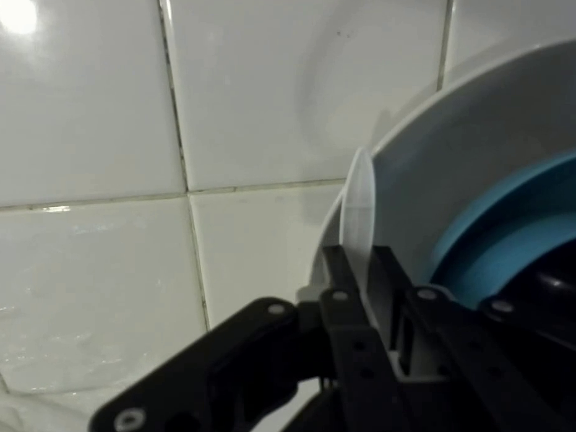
Q1. Please report the distance between the lens and the surface at (x=420, y=412). (Unit: cm)
A1. 8.7

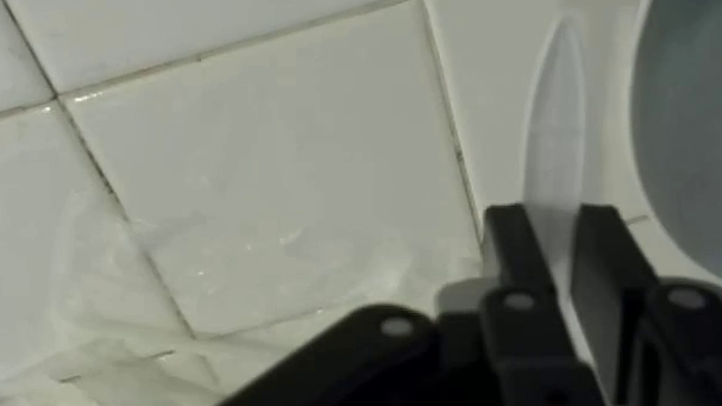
Q2. Please report the distance between the lens and the surface at (x=27, y=77). (Unit: cm)
A2. 25.7

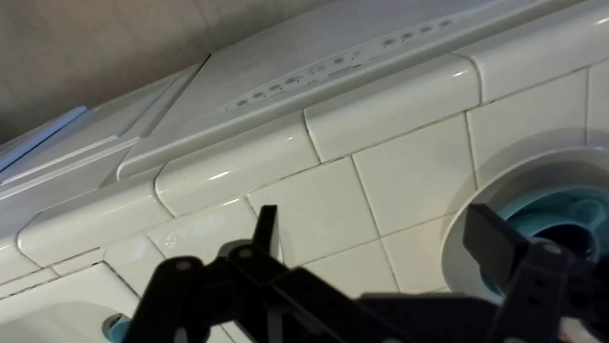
Q3. Please report the distance between the lens and the worktop located at (x=319, y=205). (Unit: cm)
A3. 35.8

